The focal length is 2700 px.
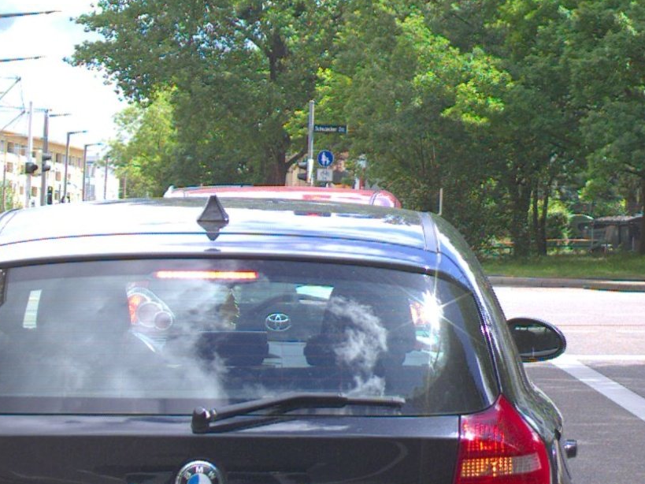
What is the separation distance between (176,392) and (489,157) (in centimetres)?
6263

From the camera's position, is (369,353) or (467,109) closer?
(369,353)

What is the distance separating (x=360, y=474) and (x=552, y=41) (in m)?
61.3

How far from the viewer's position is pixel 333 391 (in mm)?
5951

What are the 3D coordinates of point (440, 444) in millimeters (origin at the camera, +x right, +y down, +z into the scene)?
(236, 404, 5411)

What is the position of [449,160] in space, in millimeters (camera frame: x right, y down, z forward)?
(3388, -2163, 71986)

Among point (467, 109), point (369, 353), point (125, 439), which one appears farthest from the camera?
point (467, 109)

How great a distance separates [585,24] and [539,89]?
2054 mm

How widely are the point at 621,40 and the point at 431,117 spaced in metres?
8.19

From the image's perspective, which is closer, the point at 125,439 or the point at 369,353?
the point at 125,439

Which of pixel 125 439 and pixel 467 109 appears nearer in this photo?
pixel 125 439

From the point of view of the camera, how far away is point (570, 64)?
208 ft

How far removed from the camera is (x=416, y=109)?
7080 centimetres

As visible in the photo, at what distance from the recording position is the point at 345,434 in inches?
214

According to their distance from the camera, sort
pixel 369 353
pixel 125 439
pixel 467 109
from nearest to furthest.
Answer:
1. pixel 125 439
2. pixel 369 353
3. pixel 467 109

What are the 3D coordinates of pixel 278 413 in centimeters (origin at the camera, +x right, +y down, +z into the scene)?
(-9, 34, 534)

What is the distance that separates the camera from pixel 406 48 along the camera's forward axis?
74323mm

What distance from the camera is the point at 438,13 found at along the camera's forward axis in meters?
64.7

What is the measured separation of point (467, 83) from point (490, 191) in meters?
5.24

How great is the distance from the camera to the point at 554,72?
64.3 meters

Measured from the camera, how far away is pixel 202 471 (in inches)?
210

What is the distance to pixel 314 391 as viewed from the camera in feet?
19.4

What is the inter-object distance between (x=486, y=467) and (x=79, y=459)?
2.72ft
